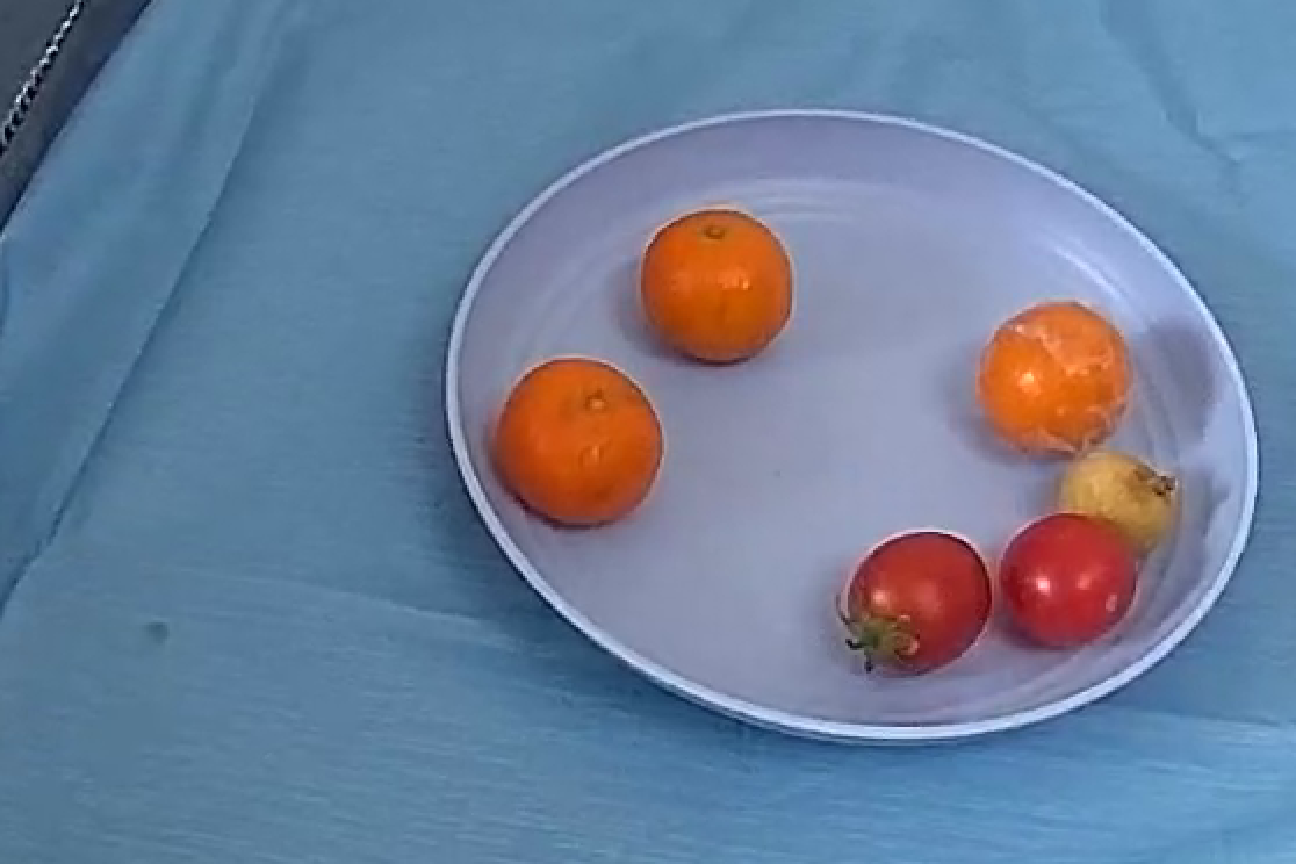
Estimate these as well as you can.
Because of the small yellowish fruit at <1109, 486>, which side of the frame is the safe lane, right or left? left
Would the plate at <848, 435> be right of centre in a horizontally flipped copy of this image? no
